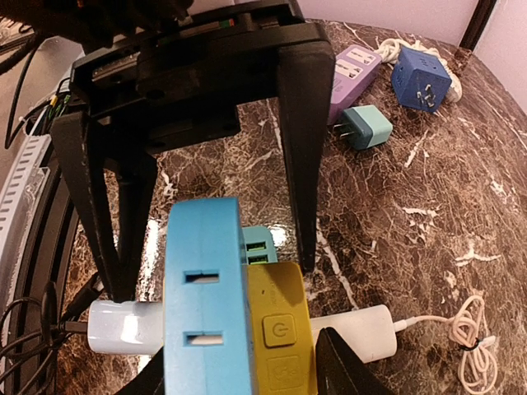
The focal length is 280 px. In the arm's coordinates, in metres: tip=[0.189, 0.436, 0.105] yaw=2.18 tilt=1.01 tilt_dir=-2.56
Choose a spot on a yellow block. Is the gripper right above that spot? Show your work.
Yellow block: at (280, 329)
Going straight down, the gripper lands at: (256, 341)
Error right in the image ≈ 0.009 m
Error up in the image ≈ 0.004 m
Image right, in the arm's axes = (cos(yaw), sin(yaw)) = (cos(2.18), sin(2.18)) = (-0.572, 0.820)
Image up, in the arm's axes = (-sin(yaw), cos(yaw)) = (-0.820, -0.572)
Move = error right · image right + error up · image up = 0.009 · (-0.572, 0.820) + 0.004 · (-0.820, -0.572) = (-0.008, 0.005) m
Target = tip + move = (0.189, 0.436) + (-0.008, 0.005) = (0.181, 0.441) m
Length of the move = √((-0.008)² + 0.005²) = 0.009 m
Lined up (within 0.02 m)? 0.009 < 0.02, so yes
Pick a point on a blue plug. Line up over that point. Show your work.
Blue plug: at (204, 304)
Going straight down, the gripper lands at: (256, 341)
Error right in the image ≈ -0.014 m
Error up in the image ≈ 0.005 m
Image right, in the arm's axes = (cos(yaw), sin(yaw)) = (cos(2.18), sin(2.18)) = (-0.572, 0.820)
Image up, in the arm's axes = (-sin(yaw), cos(yaw)) = (-0.820, -0.572)
Move = error right · image right + error up · image up = -0.014 · (-0.572, 0.820) + 0.005 · (-0.820, -0.572) = (0.004, -0.014) m
Target = tip + move = (0.189, 0.436) + (0.004, -0.014) = (0.193, 0.422) m
Length of the move = √(0.004² + (-0.014)²) = 0.015 m
Lined up already (within 0.02 m)? 0.015 < 0.02, so yes
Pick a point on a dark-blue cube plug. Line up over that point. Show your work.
Dark-blue cube plug: at (420, 82)
Going straight down, the gripper lands at: (256, 341)
Error right in the image ≈ 0.203 m
Error up in the image ≈ 0.267 m
Image right, in the arm's axes = (cos(yaw), sin(yaw)) = (cos(2.18), sin(2.18)) = (-0.572, 0.820)
Image up, in the arm's axes = (-sin(yaw), cos(yaw)) = (-0.820, -0.572)
Move = error right · image right + error up · image up = 0.203 · (-0.572, 0.820) + 0.267 · (-0.820, -0.572) = (-0.335, 0.014) m
Target = tip + move = (0.189, 0.436) + (-0.335, 0.014) = (-0.146, 0.450) m
Length of the move = √((-0.335)² + 0.014²) = 0.335 m
Lined up already (within 0.02 m)? 0.335 ≥ 0.02, so no
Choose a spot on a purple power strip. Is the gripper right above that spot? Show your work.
Purple power strip: at (356, 70)
Going straight down, the gripper lands at: (256, 341)
Error right in the image ≈ 0.123 m
Error up in the image ≈ 0.287 m
Image right, in the arm's axes = (cos(yaw), sin(yaw)) = (cos(2.18), sin(2.18)) = (-0.572, 0.820)
Image up, in the arm's axes = (-sin(yaw), cos(yaw)) = (-0.820, -0.572)
Move = error right · image right + error up · image up = 0.123 · (-0.572, 0.820) + 0.287 · (-0.820, -0.572) = (-0.306, -0.063) m
Target = tip + move = (0.189, 0.436) + (-0.306, -0.063) = (-0.117, 0.373) m
Length of the move = √((-0.306)² + (-0.063)²) = 0.312 m
Lined up (within 0.02 m)? 0.312 ≥ 0.02, so no
